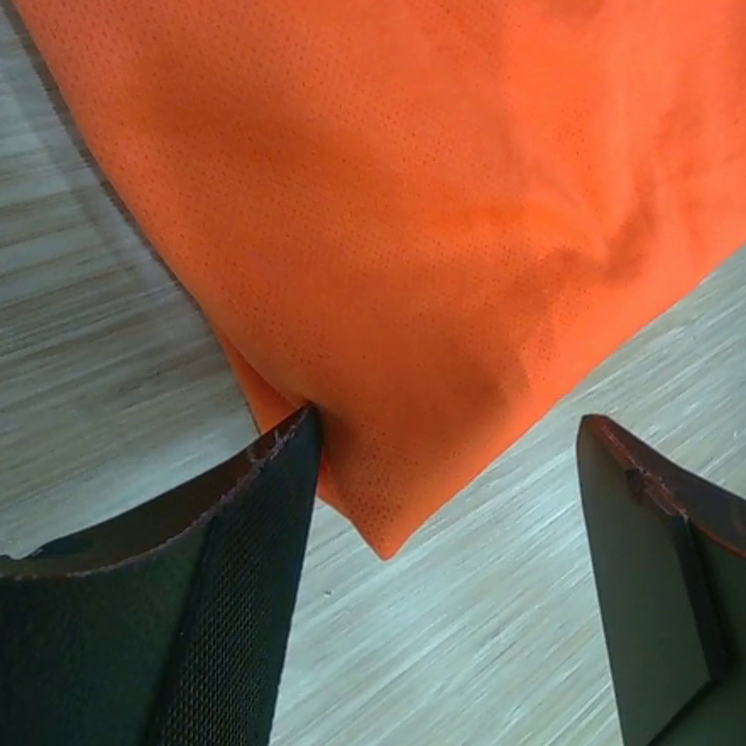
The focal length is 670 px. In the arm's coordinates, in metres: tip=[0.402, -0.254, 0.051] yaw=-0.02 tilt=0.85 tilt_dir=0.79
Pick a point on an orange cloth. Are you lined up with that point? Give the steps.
Orange cloth: pixel (427, 163)
Where the gripper would land if it went straight down: (437, 416)
Gap right in the image: about 0.006 m
Gap up in the image: about 0.056 m
Image right, in the arm's axes = (cos(yaw), sin(yaw)) = (cos(-0.02), sin(-0.02)) = (1.000, -0.020)
Image up, in the arm's axes = (-sin(yaw), cos(yaw)) = (0.020, 1.000)
Move = gap right * image right + gap up * image up = 0.006 * (1.000, -0.020) + 0.056 * (0.020, 1.000) = (0.007, 0.056) m
Target = tip + move = (0.402, -0.254) + (0.007, 0.056) = (0.409, -0.198) m
Distance to move = sqrt(0.007^2 + 0.056^2) = 0.056 m
Lined up (within 0.02 m)? 0.056 >= 0.02, so no
